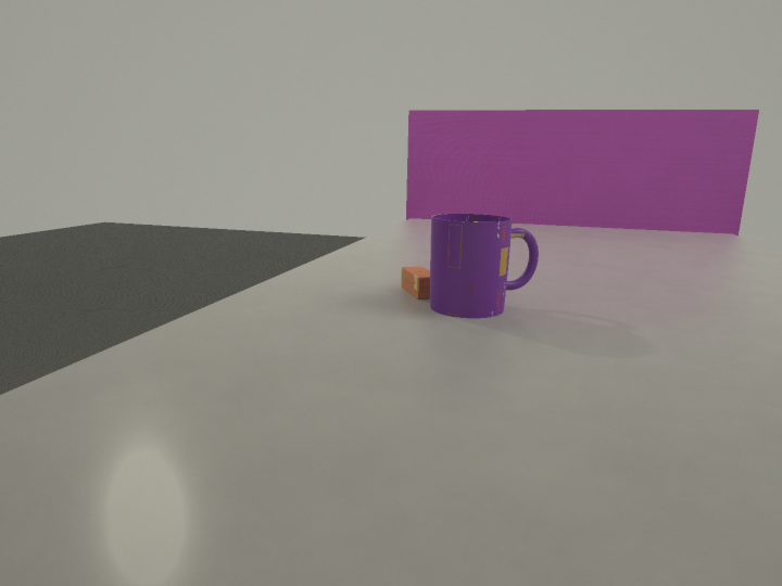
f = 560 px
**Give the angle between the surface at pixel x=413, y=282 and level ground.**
approx. 89 degrees

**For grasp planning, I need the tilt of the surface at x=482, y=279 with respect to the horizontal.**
approx. 88 degrees

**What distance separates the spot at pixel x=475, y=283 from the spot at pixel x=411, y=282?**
approx. 113 millimetres

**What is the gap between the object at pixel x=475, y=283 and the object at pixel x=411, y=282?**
approx. 6 millimetres

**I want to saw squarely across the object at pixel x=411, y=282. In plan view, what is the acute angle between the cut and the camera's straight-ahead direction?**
approx. 73 degrees

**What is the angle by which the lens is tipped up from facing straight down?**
approx. 76 degrees

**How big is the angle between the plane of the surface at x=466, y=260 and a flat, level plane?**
approx. 89 degrees

